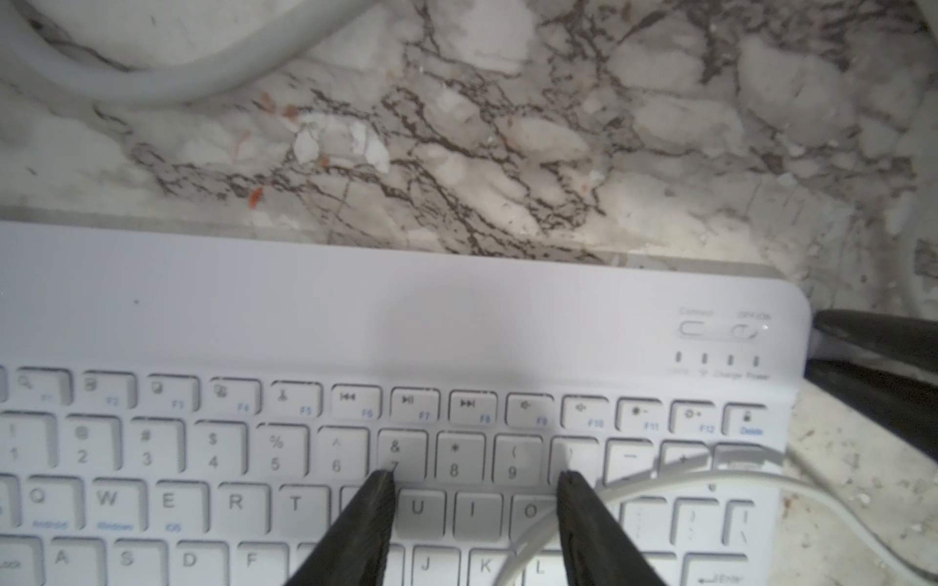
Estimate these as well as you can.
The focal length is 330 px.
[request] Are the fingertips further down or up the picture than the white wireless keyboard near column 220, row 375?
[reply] down
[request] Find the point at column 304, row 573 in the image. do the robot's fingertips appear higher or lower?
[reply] higher
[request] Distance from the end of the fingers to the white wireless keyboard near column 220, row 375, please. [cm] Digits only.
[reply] 7.7
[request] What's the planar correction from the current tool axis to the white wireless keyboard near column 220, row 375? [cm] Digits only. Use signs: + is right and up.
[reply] -7.1, 2.8
